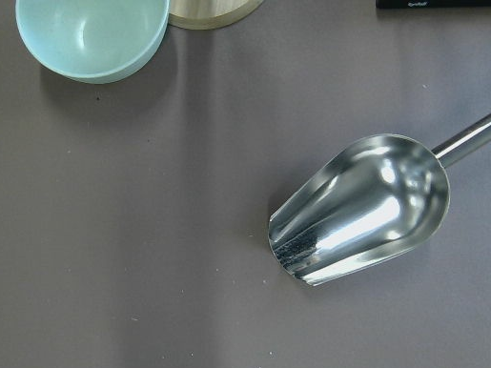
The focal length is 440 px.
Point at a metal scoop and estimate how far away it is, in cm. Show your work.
Location: (378, 199)
Endpoints: (371, 136), (417, 244)
Size in pixels = √((417 - 371)² + (244 - 136)²) = 117 px
Actual size ≈ 9.4 cm
Distance from the camera = focal length × actual size / size in pixels = 440 × 9.4 / 117 = 35.4 cm
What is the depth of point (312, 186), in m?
0.370
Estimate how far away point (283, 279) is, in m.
0.393
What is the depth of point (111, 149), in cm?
41.9
